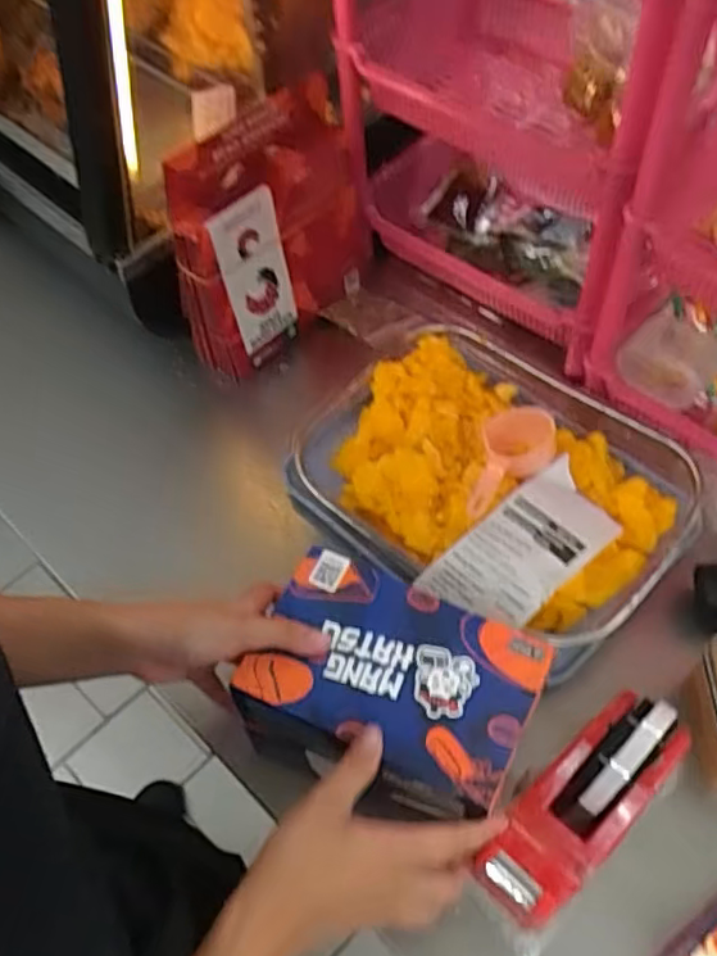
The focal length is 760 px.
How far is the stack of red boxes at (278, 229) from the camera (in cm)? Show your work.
Opposite edges: (320, 81), (232, 377)
True span ≈ 27.6 cm
Span in the image = √((320 - 232)² + (377 - 81)²) = 309 px
Distance = focal length · true span / span in the image = 760 · 27.6 / 309 = 67.9 cm
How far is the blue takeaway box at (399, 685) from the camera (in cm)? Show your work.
Opposite edges: (236, 661), (504, 781)
True span ≈ 19.0 cm
Span in the image = √((504 - 236)² + (781 - 661)²) = 294 px
Distance = focal length · true span / span in the image = 760 · 19.0 / 294 = 49.1 cm
